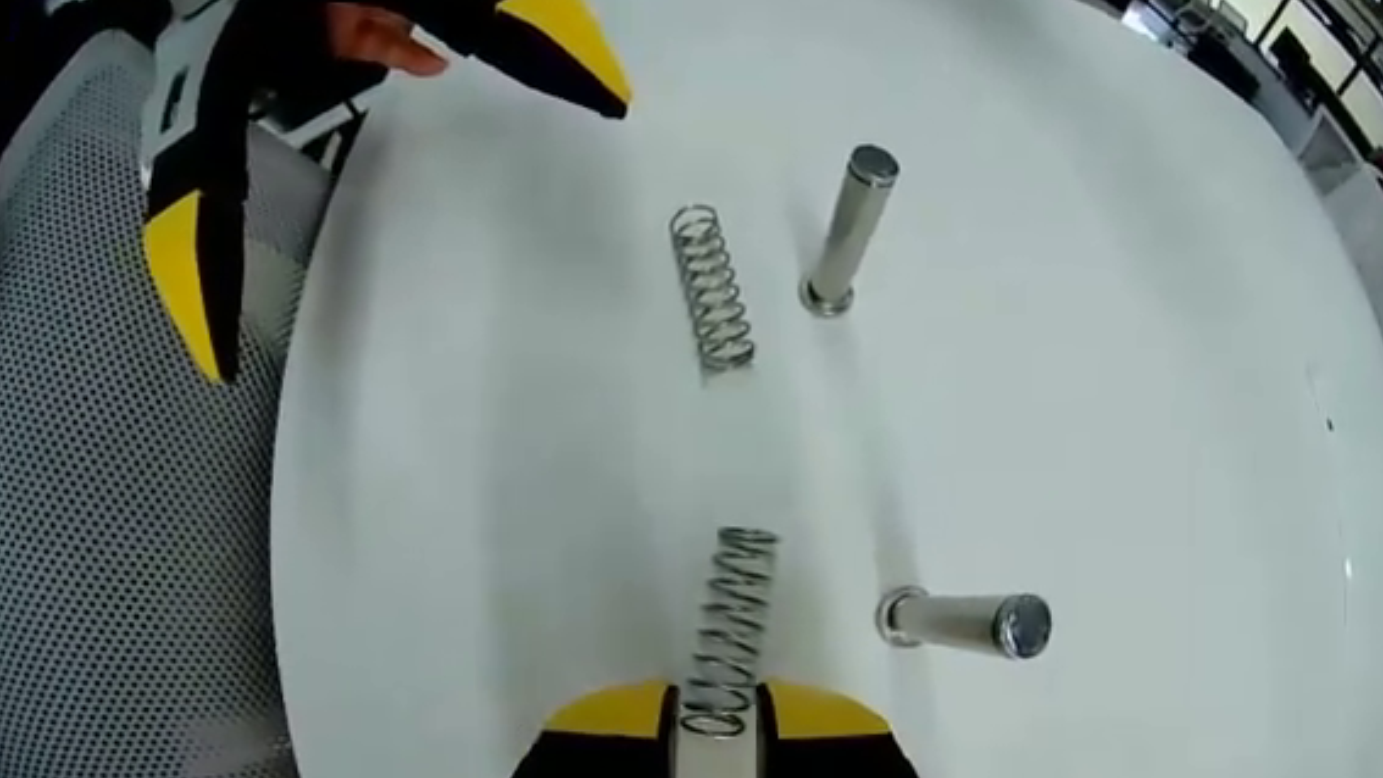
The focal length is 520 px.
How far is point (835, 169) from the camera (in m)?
0.167
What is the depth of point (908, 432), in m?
0.141
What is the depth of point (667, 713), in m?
0.095
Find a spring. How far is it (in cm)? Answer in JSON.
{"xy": [718, 691], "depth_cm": 12.2}
